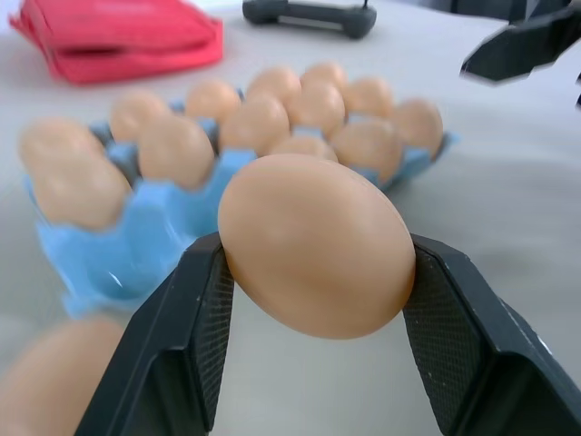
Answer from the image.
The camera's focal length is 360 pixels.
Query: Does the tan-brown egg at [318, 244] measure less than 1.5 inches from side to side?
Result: no
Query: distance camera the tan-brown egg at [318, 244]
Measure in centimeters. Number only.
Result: 7.6
